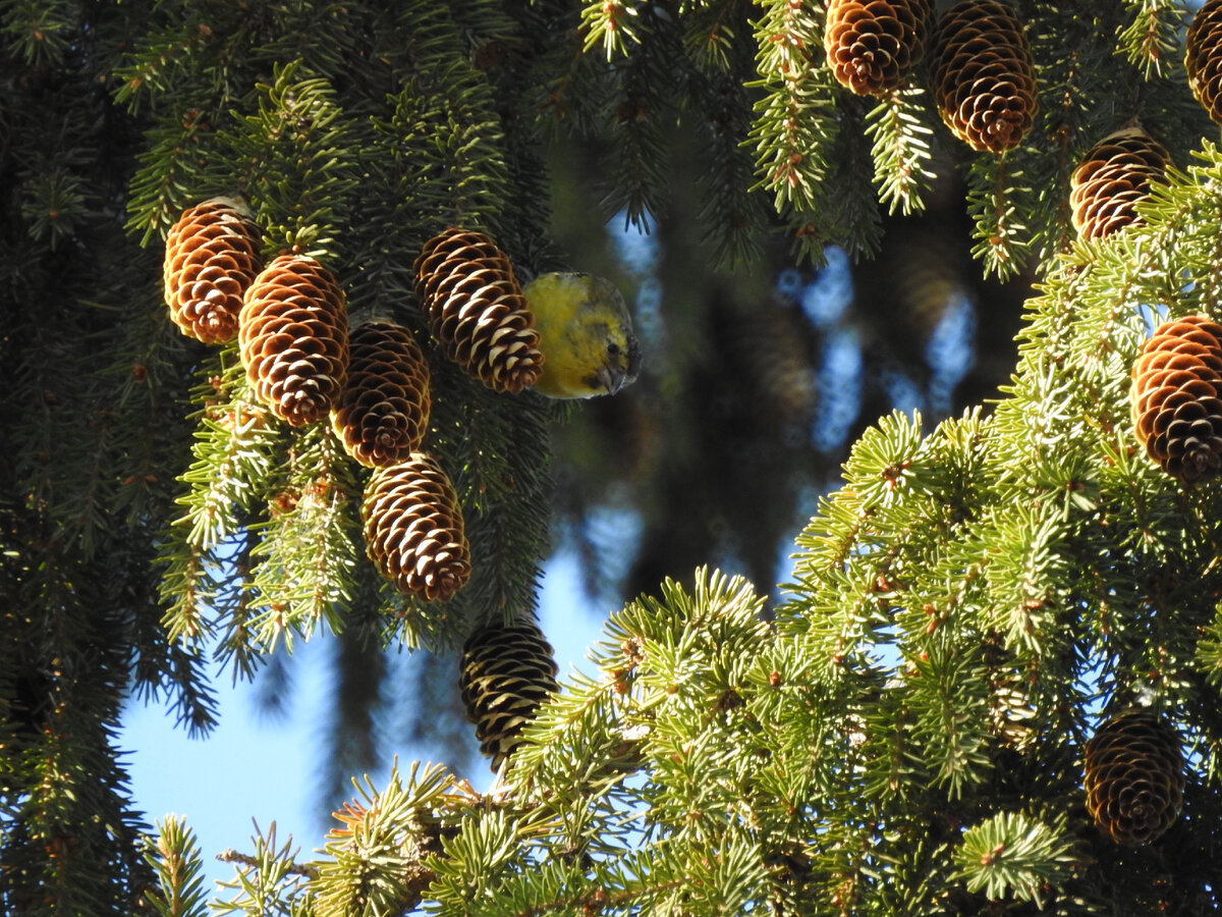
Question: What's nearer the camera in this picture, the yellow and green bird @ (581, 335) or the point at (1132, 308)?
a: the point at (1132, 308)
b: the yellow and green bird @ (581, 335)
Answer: a: the point at (1132, 308)

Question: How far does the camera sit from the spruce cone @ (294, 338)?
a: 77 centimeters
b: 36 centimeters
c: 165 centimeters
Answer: a: 77 centimeters

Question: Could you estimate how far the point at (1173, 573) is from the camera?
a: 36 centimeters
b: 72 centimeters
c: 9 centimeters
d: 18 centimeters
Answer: b: 72 centimeters

